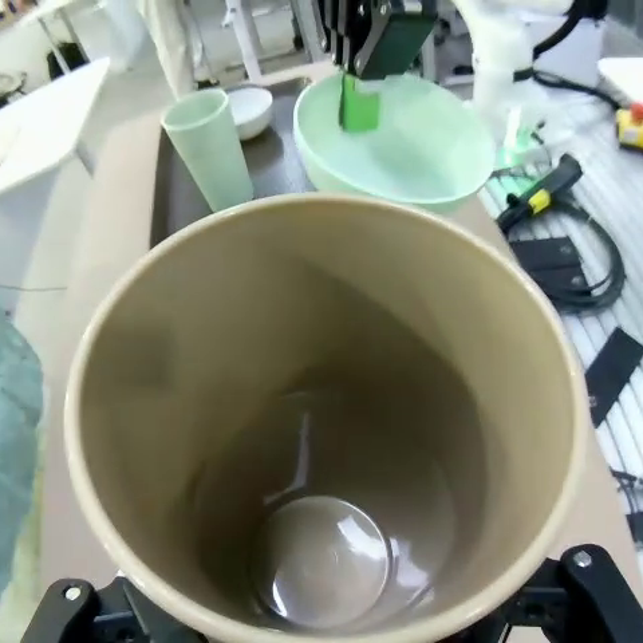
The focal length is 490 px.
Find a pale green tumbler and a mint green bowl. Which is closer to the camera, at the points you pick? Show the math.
Pale green tumbler: pixel (200, 126), depth ≈ 52.9 cm
Mint green bowl: pixel (429, 157), depth ≈ 27.1 cm
Compare the depths: 27.1 < 52.9
Closer: mint green bowl
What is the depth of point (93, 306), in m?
0.629
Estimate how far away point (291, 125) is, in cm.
76.1
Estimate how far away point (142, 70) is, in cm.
338.4
